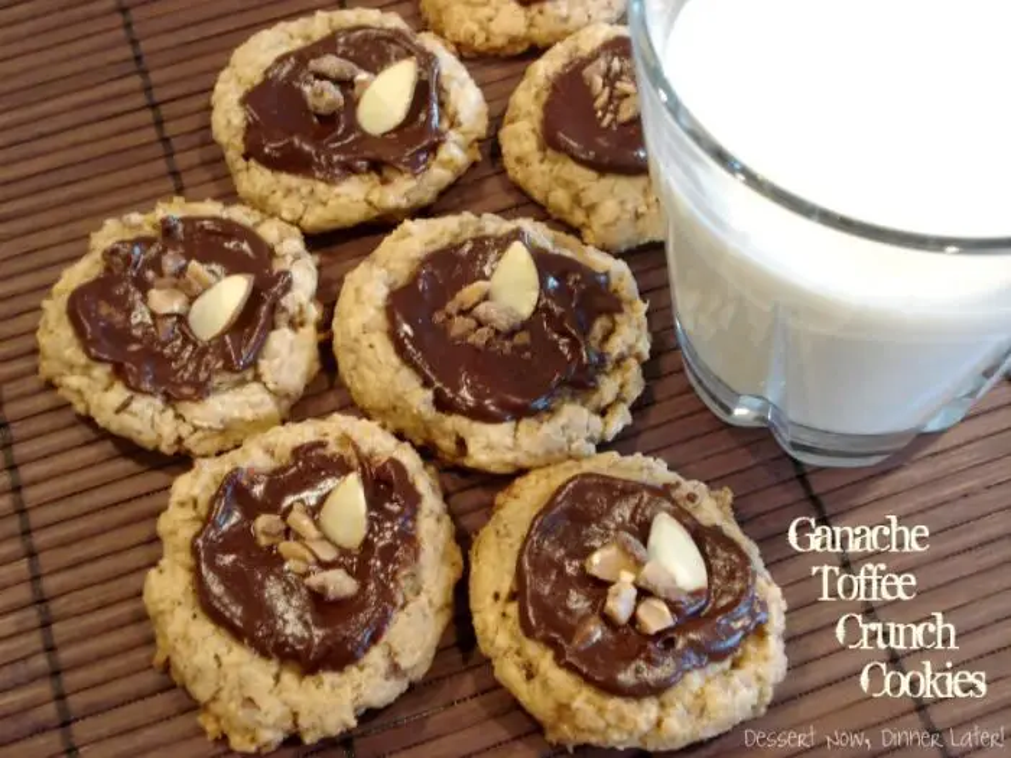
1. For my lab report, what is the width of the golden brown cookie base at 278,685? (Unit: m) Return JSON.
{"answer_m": 0.066}
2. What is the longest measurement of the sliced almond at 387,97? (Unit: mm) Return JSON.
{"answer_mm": 19}
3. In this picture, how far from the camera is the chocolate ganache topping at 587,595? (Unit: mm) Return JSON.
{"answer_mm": 310}
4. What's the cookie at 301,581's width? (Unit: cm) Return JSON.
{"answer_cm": 6.8}
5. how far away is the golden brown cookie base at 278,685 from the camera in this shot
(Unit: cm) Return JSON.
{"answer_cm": 31.1}
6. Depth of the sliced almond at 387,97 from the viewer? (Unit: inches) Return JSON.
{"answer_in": 14.2}
